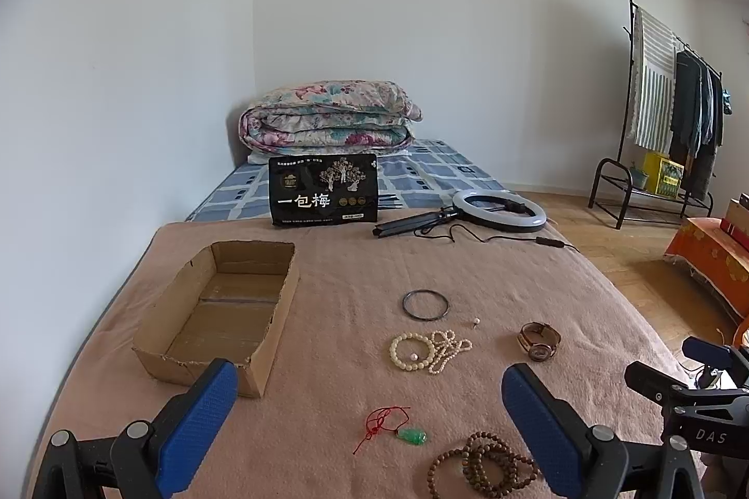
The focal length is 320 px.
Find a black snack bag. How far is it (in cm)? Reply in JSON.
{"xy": [320, 190], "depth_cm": 66.4}
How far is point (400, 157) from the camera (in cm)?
126.9
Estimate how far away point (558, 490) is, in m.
0.061
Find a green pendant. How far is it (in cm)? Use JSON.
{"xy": [410, 435], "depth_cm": 29.4}
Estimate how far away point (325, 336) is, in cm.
41.7
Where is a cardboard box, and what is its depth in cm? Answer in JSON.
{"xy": [225, 304], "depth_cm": 45.8}
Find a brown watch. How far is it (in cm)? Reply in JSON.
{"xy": [539, 339], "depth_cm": 40.1}
